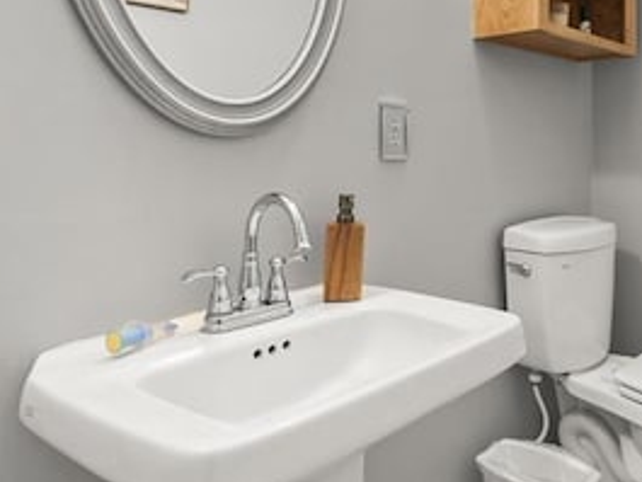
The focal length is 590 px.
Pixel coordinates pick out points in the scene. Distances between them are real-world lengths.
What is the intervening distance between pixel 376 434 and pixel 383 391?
5 cm

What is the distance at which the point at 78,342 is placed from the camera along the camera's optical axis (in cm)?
93

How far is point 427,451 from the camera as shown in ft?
4.72

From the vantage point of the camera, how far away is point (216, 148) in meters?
1.02

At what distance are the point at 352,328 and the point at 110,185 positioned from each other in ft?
1.45

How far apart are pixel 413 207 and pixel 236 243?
0.44 meters

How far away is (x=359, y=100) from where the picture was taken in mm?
1199

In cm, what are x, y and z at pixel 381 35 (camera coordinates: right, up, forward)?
(14, 44, 121)

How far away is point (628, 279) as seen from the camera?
1.81m

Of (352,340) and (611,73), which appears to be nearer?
(352,340)

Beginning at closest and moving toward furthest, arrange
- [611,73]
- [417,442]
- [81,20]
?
1. [81,20]
2. [417,442]
3. [611,73]

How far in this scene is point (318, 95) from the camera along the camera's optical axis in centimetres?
114

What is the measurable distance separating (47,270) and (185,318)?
8.3 inches

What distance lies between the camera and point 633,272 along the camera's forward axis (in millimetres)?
1797

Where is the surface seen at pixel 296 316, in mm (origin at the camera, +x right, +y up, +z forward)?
(-25, -116, 1038)

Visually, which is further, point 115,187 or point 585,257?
point 585,257

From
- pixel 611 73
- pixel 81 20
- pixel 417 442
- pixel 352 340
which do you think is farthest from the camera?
pixel 611 73

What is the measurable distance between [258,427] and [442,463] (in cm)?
98

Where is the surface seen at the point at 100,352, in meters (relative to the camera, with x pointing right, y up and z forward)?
(-0.28, -0.14, 0.91)

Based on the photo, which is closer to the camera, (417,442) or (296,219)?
(296,219)

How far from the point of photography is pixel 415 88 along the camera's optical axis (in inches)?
50.8

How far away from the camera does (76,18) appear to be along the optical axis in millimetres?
868

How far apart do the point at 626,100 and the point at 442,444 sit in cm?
119
